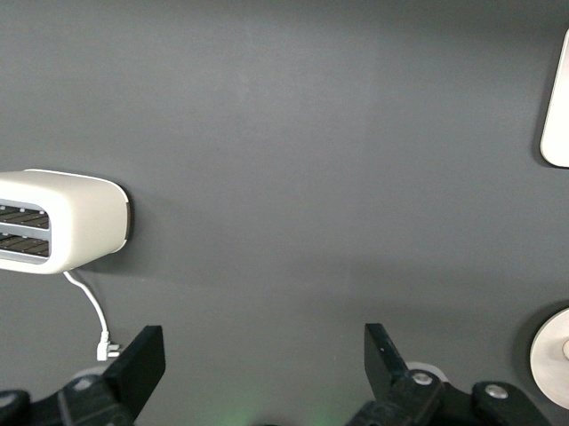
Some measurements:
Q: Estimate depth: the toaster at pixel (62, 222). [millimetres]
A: Its depth is about 476 millimetres.
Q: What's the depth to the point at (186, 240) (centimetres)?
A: Looks like 62.7 centimetres.
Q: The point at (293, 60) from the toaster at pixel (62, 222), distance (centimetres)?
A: About 42.2 centimetres, straight-line.
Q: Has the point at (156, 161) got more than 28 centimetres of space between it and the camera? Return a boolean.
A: true
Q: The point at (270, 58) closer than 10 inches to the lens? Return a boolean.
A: false
